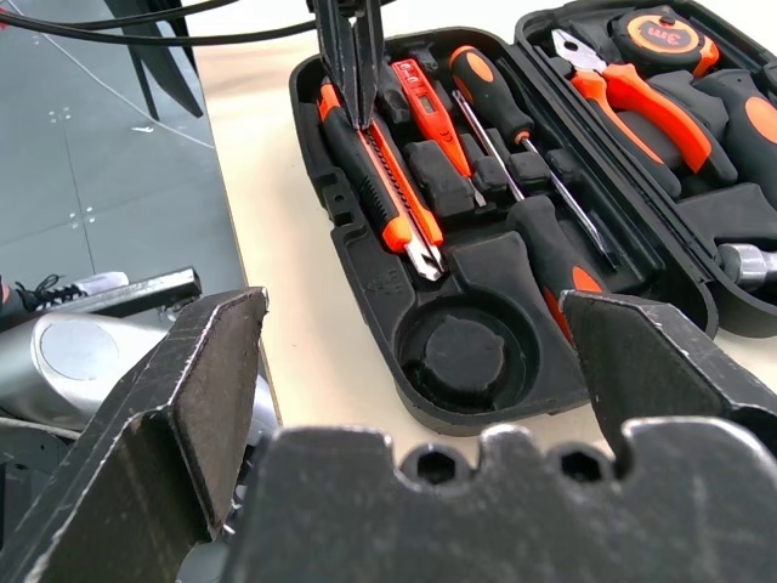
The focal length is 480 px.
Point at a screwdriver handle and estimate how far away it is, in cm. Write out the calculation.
Location: (478, 79)
Opposite edges: (474, 106), (505, 84)
Apparent size = √((505 - 474)² + (106 - 84)²) = 38 px
Physical size ≈ 2.2 cm
Depth = focal length · physical size / apparent size = 480 · 2.2 / 38 = 27.8 cm
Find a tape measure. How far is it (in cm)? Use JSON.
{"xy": [653, 39], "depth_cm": 30.0}
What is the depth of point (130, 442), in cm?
5.6
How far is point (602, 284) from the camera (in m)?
0.207
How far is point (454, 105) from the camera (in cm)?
28.7
